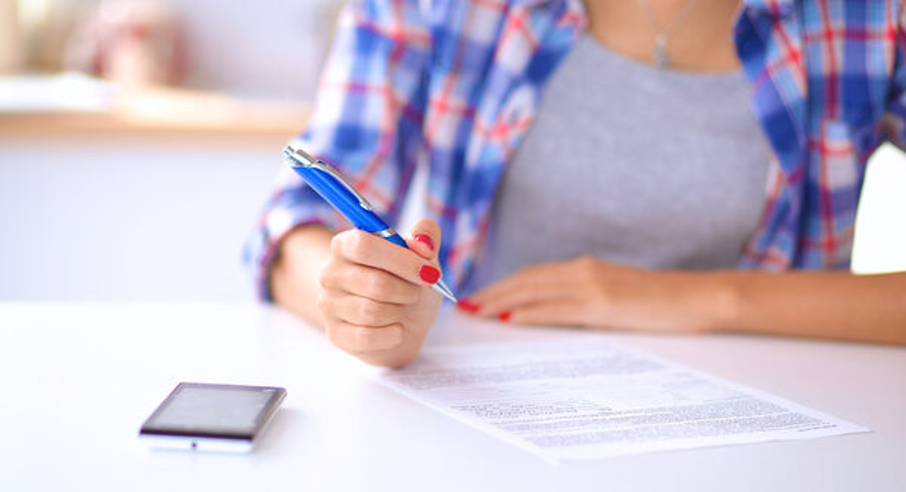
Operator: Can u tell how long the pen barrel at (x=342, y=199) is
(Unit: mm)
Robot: 81 mm
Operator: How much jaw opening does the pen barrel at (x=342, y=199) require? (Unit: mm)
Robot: 12 mm
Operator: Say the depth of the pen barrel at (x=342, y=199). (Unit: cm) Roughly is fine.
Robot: 83 cm
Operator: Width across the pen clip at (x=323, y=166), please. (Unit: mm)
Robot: 5 mm
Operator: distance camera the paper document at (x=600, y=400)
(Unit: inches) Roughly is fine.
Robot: 33 in
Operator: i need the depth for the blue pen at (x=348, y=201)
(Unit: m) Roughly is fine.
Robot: 0.83 m
